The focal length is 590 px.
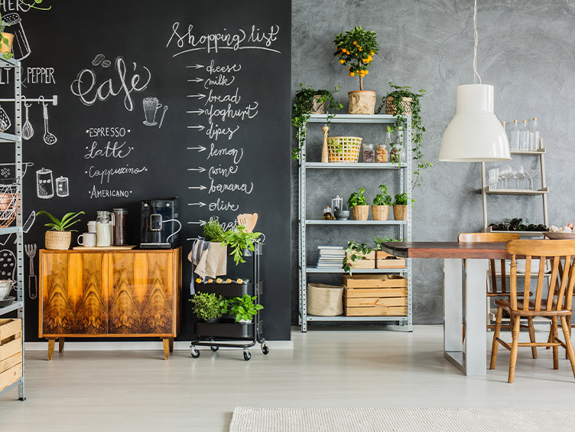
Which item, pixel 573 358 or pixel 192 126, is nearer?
pixel 573 358

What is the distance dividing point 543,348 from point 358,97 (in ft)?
8.80

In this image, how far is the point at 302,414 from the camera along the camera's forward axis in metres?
3.15

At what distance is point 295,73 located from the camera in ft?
18.9

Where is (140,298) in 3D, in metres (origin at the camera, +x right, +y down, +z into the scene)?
(-1.09, 0.61, 4.36)

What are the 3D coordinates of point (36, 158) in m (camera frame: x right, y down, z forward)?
(-2.01, -0.46, 4.72)

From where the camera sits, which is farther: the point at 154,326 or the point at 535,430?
the point at 154,326

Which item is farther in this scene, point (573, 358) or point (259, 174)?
point (259, 174)

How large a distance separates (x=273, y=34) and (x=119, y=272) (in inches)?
88.1

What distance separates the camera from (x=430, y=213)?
19.2 feet

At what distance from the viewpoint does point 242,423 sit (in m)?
3.00

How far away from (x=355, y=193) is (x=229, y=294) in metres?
1.92

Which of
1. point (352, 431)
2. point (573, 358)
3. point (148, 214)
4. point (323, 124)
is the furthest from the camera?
point (323, 124)

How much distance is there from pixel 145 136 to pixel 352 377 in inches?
97.4

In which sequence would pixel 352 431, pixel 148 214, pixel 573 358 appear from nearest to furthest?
pixel 352 431 < pixel 573 358 < pixel 148 214

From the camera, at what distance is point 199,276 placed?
15.2 feet

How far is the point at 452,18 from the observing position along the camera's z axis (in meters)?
5.79

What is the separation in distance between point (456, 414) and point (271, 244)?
6.93 ft

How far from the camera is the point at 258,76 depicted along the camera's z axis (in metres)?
4.79

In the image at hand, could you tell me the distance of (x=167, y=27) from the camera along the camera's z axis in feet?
15.6

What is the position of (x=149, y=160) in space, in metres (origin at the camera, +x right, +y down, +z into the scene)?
(-1.11, -0.45, 4.76)

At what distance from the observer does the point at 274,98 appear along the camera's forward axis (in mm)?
4794

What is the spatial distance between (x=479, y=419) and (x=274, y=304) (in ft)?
6.81
